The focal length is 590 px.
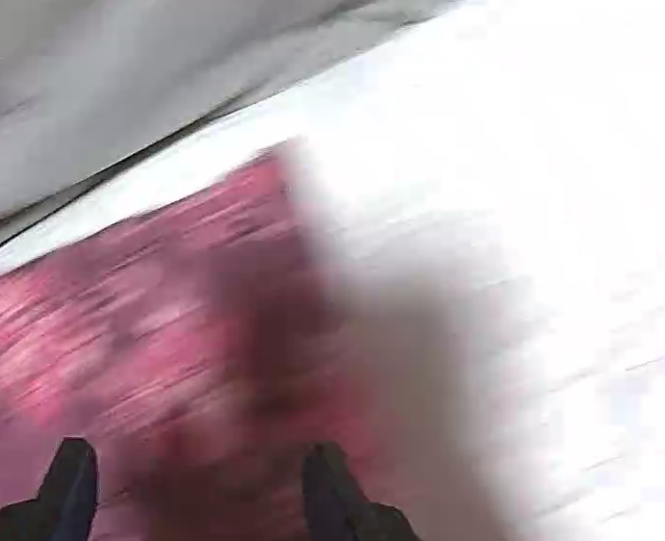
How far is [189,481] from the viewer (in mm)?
165

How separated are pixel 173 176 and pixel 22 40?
9.5cm

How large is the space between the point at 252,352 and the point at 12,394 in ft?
0.368

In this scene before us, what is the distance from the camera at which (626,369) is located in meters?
0.148

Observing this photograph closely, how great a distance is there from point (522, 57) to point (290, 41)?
0.340ft

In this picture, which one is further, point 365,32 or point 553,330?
point 365,32

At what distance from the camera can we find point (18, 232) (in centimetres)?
28.0

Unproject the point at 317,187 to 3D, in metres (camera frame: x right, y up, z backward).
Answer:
(-0.005, 0.032, -0.224)

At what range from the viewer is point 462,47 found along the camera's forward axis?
23.2 centimetres

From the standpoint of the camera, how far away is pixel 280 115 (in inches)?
9.96

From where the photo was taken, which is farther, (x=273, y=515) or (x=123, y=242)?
(x=123, y=242)

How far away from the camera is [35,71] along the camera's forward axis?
228mm

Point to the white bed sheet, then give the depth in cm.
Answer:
(613, 238), 16.8 cm

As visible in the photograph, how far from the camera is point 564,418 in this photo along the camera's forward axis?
14.9cm

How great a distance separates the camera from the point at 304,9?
0.802 ft

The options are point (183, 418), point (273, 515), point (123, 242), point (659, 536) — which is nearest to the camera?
point (659, 536)

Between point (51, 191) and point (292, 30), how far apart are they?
13.9cm

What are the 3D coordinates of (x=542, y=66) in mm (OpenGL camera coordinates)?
(85, 77, -210)
